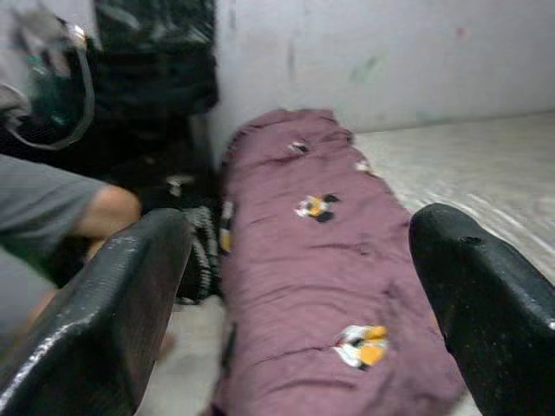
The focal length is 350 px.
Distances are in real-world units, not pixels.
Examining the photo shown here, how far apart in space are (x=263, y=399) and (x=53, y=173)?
0.714 metres

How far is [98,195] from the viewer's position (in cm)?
86.2

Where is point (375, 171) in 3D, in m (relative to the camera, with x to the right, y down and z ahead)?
(0.329, -0.124, 1.195)

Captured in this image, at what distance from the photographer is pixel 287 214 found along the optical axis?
0.951 metres

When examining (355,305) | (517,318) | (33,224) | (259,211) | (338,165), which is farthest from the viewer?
(338,165)

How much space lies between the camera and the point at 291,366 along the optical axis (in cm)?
52.3

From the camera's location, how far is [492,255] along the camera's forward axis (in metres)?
0.069

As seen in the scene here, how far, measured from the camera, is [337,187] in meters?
1.047

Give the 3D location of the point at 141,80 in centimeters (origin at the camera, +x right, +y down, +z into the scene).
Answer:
(-41.0, -38.2, 105.1)

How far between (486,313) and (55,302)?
0.256 feet

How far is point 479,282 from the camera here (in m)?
0.068

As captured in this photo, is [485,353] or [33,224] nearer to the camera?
[485,353]

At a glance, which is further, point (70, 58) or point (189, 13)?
point (189, 13)

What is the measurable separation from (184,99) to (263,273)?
0.647 meters

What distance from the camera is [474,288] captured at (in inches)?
2.74

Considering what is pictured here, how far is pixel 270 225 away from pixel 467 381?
0.842 m

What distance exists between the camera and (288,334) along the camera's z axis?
58.1 centimetres

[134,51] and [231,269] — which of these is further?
[134,51]

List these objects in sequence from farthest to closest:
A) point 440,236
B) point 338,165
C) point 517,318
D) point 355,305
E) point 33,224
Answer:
1. point 338,165
2. point 33,224
3. point 355,305
4. point 440,236
5. point 517,318

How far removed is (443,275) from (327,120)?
145.9 cm

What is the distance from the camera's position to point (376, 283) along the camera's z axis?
0.666 metres

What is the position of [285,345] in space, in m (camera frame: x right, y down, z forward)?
(0.011, 0.220, 0.563)

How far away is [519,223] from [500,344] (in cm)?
93.7
